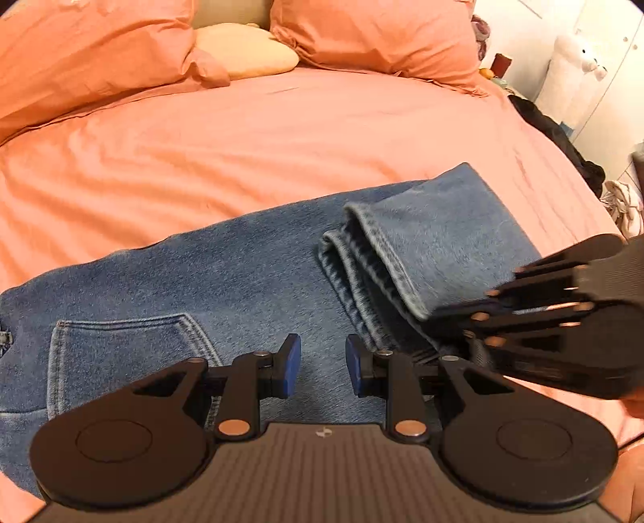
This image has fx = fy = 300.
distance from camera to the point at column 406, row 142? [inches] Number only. 17.4
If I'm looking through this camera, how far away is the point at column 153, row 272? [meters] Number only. 0.237
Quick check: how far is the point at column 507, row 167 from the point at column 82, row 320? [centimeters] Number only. 68.7
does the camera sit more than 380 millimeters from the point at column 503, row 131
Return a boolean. true
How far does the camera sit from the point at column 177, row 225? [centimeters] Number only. 27.7
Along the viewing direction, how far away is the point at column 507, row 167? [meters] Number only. 0.490
